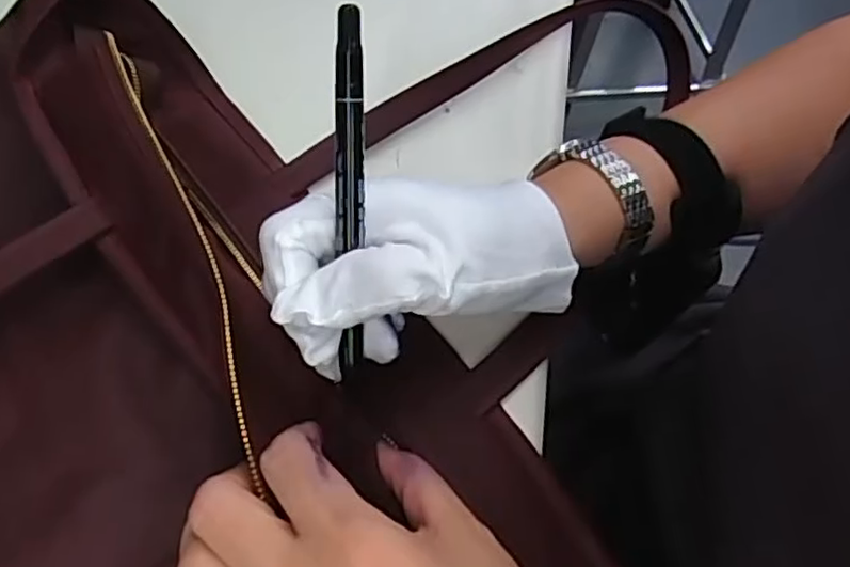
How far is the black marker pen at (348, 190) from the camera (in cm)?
24.5
